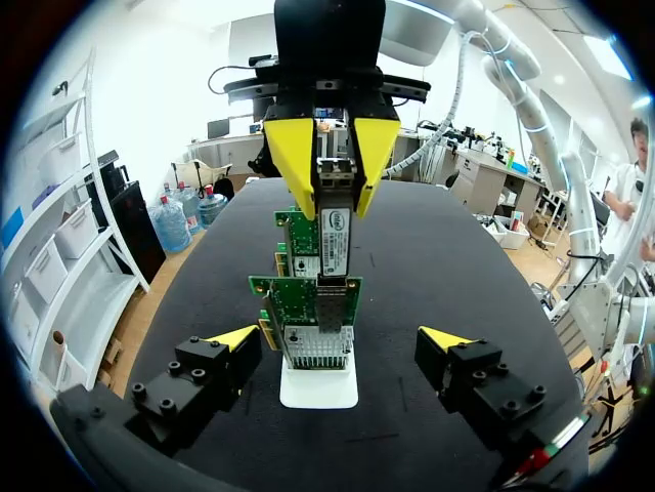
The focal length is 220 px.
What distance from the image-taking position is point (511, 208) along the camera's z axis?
1807 millimetres

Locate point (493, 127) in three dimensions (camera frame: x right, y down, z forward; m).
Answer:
(2.312, -1.821, 2.167)

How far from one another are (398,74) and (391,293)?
306.1 cm

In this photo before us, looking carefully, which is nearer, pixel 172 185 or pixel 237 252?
pixel 237 252

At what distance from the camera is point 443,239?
1.412ft

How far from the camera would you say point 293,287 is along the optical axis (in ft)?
0.41

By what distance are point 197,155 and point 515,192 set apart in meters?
3.91

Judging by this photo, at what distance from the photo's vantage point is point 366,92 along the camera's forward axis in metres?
0.12

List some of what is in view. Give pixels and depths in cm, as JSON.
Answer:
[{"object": "optical module", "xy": [335, 230], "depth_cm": 10.6}]

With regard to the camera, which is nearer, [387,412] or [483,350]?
[483,350]

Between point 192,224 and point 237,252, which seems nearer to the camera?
point 237,252

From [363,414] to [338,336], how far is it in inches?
4.06

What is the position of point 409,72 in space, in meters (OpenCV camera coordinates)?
(0.966, -2.384, 2.022)

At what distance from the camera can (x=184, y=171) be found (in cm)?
158.5

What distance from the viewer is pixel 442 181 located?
2144mm

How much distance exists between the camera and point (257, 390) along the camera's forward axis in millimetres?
184

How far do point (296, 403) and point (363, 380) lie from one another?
7.7 centimetres

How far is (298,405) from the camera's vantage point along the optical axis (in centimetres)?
17.4
